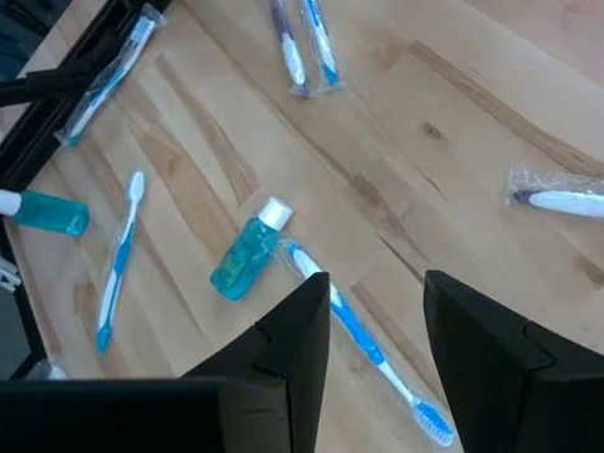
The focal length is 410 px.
Someone sees this photo reflected in a mirror. Which half, right or left, should they look at to find the white cap at column 1, row 200?
right
A gripper sweeps horizontally across the image from the right edge to the left edge. Which does it pass first, the white cap at column 1, row 200 or the small blue bottle at column 237, row 272?
the small blue bottle
If the gripper must avoid moving toward the small blue bottle at column 237, row 272, should it shift left or right in the camera image?
right
